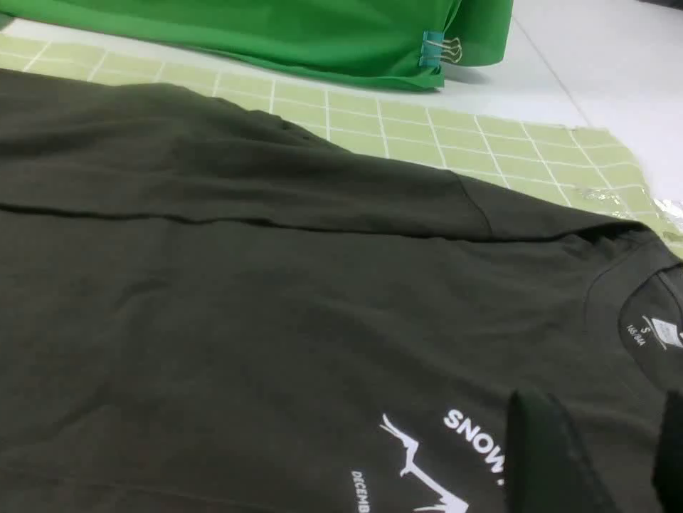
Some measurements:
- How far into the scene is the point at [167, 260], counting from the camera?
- The depth at the point at [167, 260] is 0.364 metres.
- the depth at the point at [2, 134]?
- From where the picture was taken, the point at [2, 134] is about 0.427 metres away.
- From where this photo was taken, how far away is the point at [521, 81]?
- Relative to the camera, the point at [521, 81] sits at a depth of 0.723 metres.
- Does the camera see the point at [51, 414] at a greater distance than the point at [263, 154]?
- No
